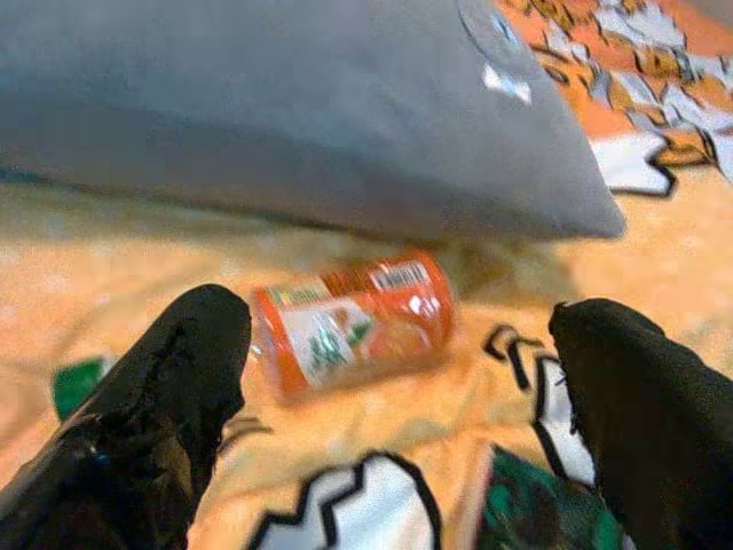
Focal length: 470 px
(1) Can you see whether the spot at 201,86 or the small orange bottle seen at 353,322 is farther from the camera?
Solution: The small orange bottle seen at 353,322.
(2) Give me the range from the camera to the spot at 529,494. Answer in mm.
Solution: Around 221 millimeters.
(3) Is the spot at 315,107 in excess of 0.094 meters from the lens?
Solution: Yes.
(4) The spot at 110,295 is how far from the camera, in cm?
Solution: Around 23.3 centimeters.
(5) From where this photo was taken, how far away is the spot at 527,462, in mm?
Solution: Around 226 millimeters.
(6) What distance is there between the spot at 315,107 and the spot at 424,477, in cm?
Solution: Around 17.4 centimeters.
